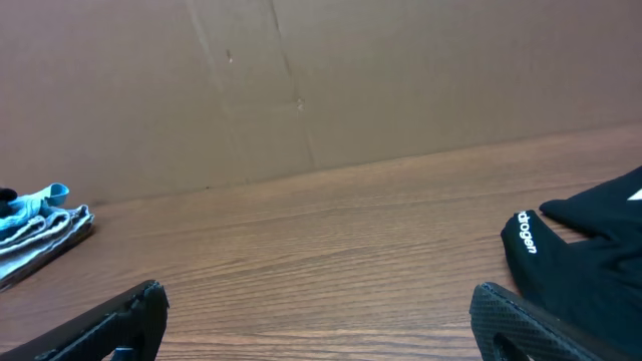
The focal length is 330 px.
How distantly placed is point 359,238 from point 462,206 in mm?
147

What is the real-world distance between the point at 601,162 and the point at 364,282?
1.271ft

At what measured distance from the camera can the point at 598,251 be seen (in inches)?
11.76

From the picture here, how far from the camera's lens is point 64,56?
63.1 cm

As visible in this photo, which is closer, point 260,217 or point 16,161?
point 260,217

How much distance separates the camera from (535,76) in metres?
0.536

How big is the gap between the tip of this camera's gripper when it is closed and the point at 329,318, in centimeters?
25.2

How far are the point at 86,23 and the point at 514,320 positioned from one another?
0.772m

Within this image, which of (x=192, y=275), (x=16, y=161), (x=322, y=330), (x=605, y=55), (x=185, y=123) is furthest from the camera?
(x=16, y=161)

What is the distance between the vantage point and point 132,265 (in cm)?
50.1

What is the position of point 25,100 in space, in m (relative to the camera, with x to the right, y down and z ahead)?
(-0.626, -0.168, 0.690)

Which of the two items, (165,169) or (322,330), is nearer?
(322,330)

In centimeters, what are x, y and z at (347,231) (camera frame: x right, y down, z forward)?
(4.1, 7.2, 45.0)

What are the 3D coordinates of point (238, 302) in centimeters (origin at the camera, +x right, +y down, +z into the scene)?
(-9.2, 14.1, 37.3)

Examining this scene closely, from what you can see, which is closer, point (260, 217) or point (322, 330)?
point (322, 330)

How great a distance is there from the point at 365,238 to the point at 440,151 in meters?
0.278

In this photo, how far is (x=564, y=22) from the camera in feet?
1.636

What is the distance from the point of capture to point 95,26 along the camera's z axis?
0.594m

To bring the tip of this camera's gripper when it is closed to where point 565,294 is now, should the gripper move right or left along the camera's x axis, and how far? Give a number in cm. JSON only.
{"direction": "right", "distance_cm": 19.9}

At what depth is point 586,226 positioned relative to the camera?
33.3 centimetres

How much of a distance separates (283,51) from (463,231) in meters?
0.412

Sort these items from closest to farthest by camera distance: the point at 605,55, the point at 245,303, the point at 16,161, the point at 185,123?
the point at 245,303, the point at 605,55, the point at 185,123, the point at 16,161

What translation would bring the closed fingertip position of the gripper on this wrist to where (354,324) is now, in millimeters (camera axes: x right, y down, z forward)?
(35, 104, 215)

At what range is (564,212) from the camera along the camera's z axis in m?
0.359

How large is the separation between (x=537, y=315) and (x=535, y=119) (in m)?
0.612

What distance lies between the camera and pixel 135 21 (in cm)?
57.9

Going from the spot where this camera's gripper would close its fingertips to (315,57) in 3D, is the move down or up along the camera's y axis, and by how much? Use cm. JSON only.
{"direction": "up", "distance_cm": 24.7}
